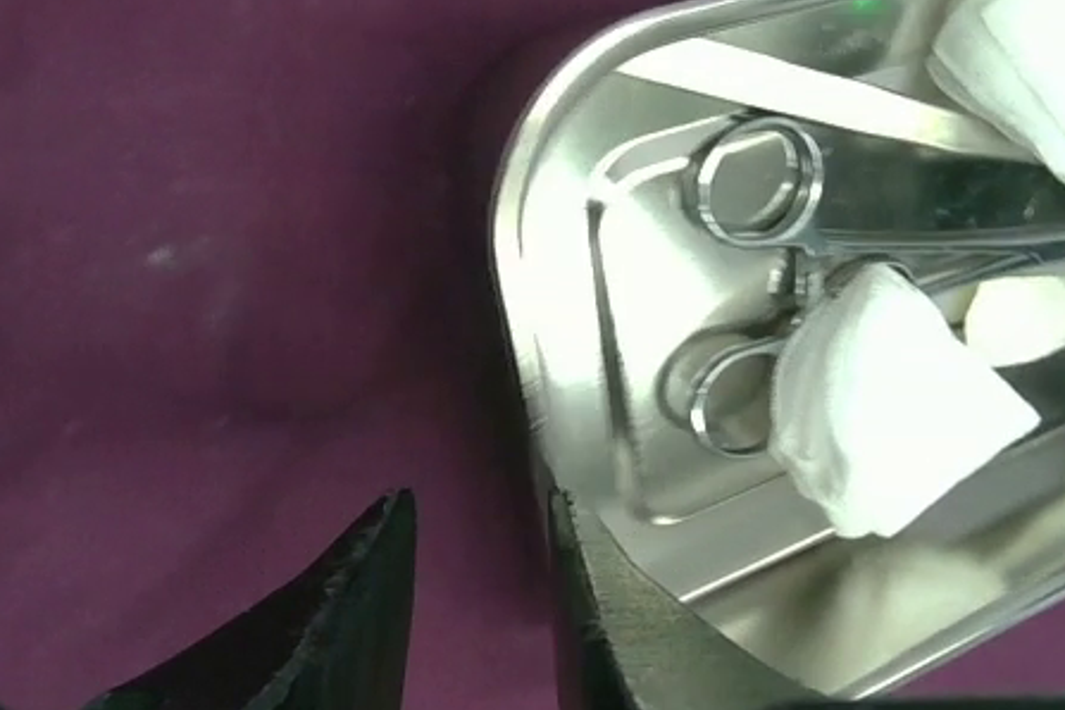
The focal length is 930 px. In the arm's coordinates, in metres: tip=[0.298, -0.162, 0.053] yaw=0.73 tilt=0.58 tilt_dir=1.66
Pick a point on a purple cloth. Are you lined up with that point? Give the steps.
Purple cloth: pixel (125, 46)
Going straight down, the gripper lands at: (415, 401)
Gap right in the image ≈ -0.043 m
Gap up in the image ≈ 0.068 m
Image right, in the arm's axes = (cos(yaw), sin(yaw)) = (cos(0.73), sin(0.73)) = (0.745, 0.667)
Image up, in the arm's axes = (-sin(yaw), cos(yaw)) = (-0.667, 0.745)
Move = gap right × image right + gap up × image up = -0.043 × (0.745, 0.667) + 0.068 × (-0.667, 0.745) = (-0.077, 0.022) m
Target = tip + move = (0.298, -0.162) + (-0.077, 0.022) = (0.221, -0.140) m
Distance to move = √((-0.077)² + 0.022²) = 0.080 m
Lined up (within 0.02 m)? 0.080 ≥ 0.02, so no
